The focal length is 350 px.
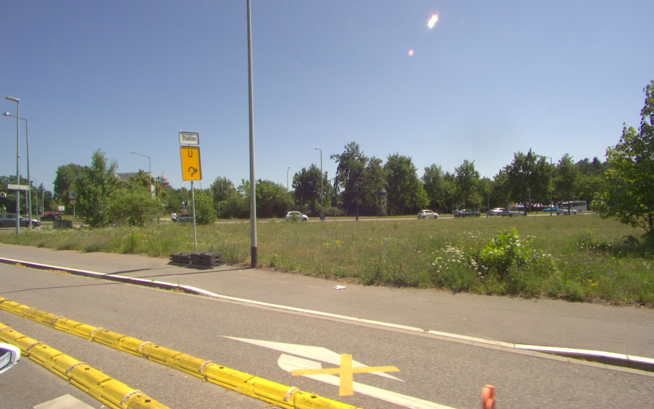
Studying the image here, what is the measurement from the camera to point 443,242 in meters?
10.9

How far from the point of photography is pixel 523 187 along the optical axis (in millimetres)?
55291

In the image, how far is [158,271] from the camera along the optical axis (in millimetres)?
8766

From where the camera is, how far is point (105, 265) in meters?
9.91

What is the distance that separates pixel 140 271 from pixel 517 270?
28.0ft

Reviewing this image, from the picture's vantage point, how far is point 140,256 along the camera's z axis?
11.4 metres

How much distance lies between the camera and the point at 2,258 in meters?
12.2

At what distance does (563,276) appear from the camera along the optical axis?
6315 mm

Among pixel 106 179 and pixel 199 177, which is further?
pixel 106 179

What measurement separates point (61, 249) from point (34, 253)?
1.01m

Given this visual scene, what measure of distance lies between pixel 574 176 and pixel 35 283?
229 ft

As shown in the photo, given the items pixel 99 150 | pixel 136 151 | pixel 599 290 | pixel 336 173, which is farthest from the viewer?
pixel 136 151

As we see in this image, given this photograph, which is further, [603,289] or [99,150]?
[99,150]

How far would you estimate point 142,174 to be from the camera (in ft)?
248

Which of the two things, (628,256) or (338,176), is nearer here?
(628,256)

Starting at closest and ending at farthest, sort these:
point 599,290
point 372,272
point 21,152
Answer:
point 599,290 < point 372,272 < point 21,152

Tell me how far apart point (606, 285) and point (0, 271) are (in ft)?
46.5

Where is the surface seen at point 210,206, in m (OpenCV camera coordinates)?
(-11.83, 0.23, 35.32)

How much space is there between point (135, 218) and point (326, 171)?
1912 inches

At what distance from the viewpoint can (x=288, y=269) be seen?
8.49 m

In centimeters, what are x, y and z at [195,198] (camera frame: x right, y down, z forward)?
(-1301, -57, 3450)

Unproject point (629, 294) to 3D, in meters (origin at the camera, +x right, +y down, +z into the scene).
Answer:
(4.71, 1.34, 5.37)

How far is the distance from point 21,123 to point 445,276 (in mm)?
26224
